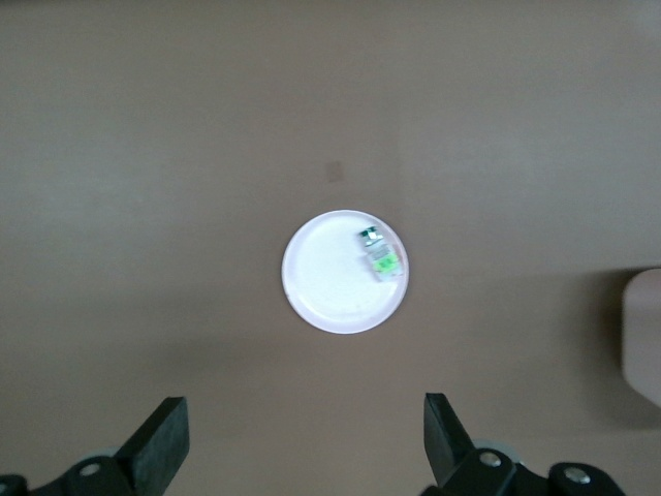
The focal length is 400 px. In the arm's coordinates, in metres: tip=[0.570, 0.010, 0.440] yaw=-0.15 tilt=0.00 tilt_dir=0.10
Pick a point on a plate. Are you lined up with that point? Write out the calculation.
Plate: pixel (332, 284)
Going straight down, the gripper lands at: (327, 268)
Offset right in the image ≈ 0.007 m
Offset up in the image ≈ -0.024 m
Image right, in the arm's axes = (cos(yaw), sin(yaw)) = (cos(-0.15), sin(-0.15)) = (0.989, -0.149)
Image up, in the arm's axes = (-sin(yaw), cos(yaw)) = (0.149, 0.989)
Move = offset right × image right + offset up × image up = 0.007 × (0.989, -0.149) + (-0.024) × (0.149, 0.989) = (0.003, -0.025) m
New position = tip + move = (0.570, 0.010) + (0.003, -0.025) = (0.573, -0.015) m
Distance to move = √(0.003² + (-0.025)²) = 0.025 m
Lined up (within 0.02 m)? 0.025 ≥ 0.02, so no
